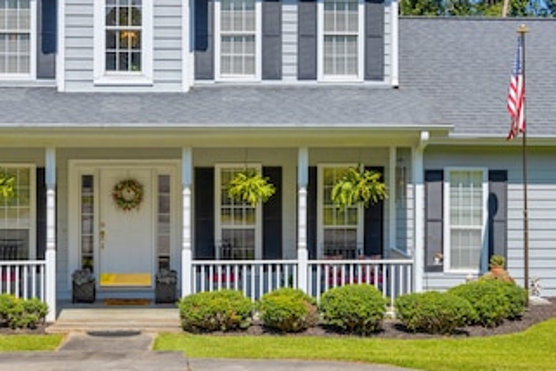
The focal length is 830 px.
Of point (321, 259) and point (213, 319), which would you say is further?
point (321, 259)

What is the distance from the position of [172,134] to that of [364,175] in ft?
11.4

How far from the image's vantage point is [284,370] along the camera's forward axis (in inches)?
377

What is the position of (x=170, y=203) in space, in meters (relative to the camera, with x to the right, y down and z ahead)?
(-1.96, 0.33, 15.01)

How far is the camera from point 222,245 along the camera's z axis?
15023mm

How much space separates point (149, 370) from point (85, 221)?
6015 millimetres

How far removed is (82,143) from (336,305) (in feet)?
15.7

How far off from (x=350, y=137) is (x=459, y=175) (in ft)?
9.66

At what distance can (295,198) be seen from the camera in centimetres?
1521

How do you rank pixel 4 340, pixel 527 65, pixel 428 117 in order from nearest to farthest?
pixel 4 340 → pixel 428 117 → pixel 527 65

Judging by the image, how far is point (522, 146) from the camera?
15.3 metres

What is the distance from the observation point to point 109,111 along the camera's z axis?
43.7 feet

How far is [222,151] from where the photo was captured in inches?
591

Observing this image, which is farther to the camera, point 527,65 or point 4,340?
point 527,65

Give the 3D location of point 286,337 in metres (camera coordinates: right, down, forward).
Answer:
(0.12, 2.25, 12.35)

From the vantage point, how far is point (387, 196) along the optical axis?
48.4ft

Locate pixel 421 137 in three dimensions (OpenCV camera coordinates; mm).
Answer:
(2284, -760, 13433)

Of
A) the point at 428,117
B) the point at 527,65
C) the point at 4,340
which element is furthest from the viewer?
the point at 527,65

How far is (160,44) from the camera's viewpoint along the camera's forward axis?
47.6 ft

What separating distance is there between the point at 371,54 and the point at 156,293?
19.1 ft

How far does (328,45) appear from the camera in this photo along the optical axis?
15.3 metres

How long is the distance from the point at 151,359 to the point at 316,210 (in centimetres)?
584

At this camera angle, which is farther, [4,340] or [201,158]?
[201,158]
